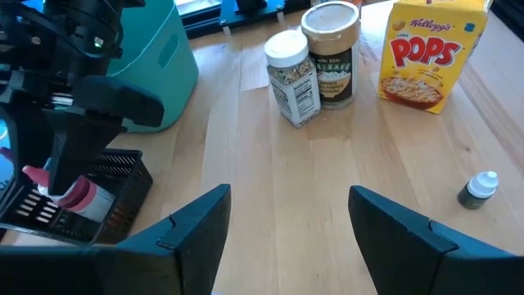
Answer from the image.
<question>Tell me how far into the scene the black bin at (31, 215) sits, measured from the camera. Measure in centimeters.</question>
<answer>33.0 cm</answer>
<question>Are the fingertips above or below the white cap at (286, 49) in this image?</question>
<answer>Below</answer>
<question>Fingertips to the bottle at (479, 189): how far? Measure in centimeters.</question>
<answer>19.8 cm</answer>
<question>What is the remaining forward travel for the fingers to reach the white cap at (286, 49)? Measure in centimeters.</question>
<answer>18.7 cm</answer>
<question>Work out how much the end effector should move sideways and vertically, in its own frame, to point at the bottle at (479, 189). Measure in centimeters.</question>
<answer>Right 16.7 cm, down 4.9 cm</answer>
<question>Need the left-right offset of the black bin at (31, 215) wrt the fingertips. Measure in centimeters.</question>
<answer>Left 30.4 cm</answer>
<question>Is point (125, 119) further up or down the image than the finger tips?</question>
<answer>Up</answer>
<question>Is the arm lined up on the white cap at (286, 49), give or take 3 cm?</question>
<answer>No</answer>
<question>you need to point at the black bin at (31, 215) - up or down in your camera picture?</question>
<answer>Down</answer>
